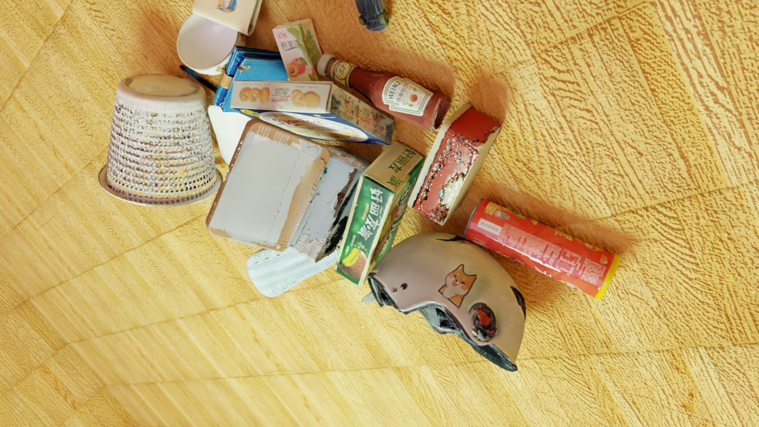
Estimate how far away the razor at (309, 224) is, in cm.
103.6
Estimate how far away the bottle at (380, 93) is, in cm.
79.9
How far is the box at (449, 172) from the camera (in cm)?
79.2
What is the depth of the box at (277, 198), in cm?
83.8
